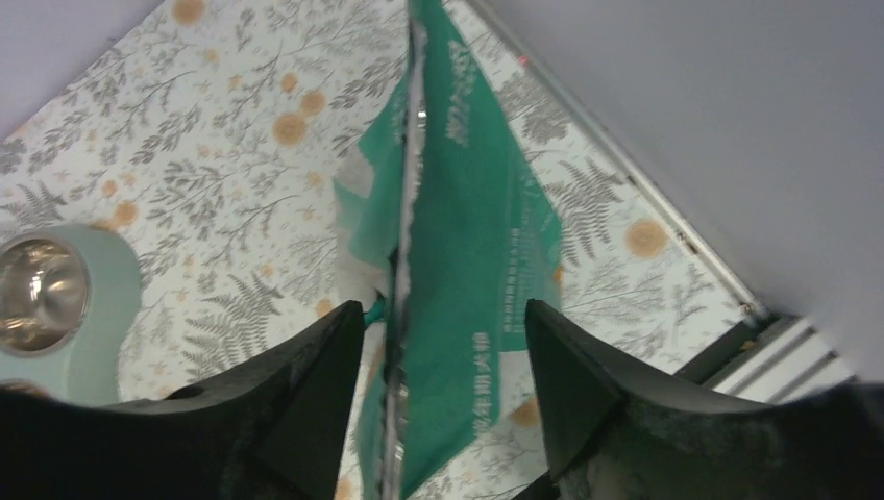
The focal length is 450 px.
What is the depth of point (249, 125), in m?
0.523
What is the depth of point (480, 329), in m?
0.188
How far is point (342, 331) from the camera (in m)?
0.113
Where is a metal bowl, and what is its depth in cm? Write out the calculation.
Position in the image: (44, 283)
Endpoints: (44, 234), (44, 352)
Size in the image = 352 − 234 = 118 px
Actual size ≈ 12.7 cm
Distance from the camera = focal length × actual size / size in the image = 450 × 12.7 / 118 = 48.4 cm
